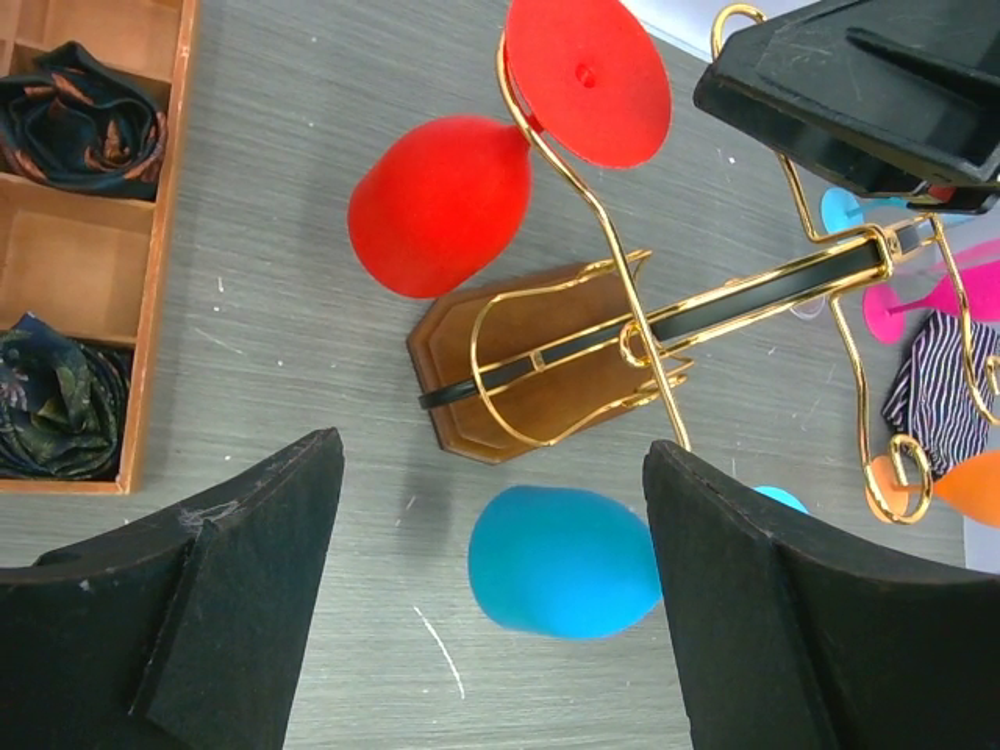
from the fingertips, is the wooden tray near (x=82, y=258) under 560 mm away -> yes
